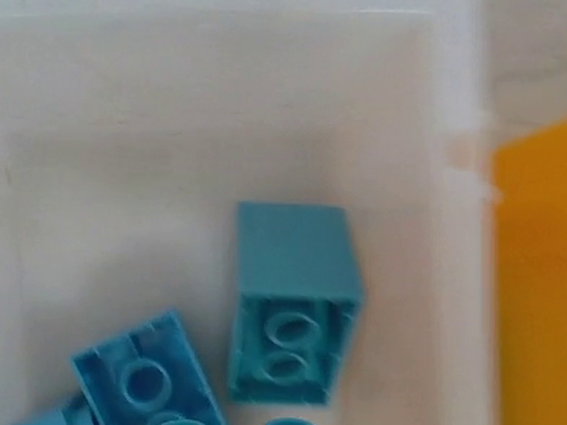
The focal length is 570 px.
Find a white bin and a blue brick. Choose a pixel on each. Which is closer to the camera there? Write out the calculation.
White bin: at (45, 139), depth ≈ 17.5 cm
Blue brick: at (142, 378), depth ≈ 15.5 cm
Comparison: 15.5 < 17.5
Closer: blue brick
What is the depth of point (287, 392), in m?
0.17
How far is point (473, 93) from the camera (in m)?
0.11
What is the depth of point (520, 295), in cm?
13.0
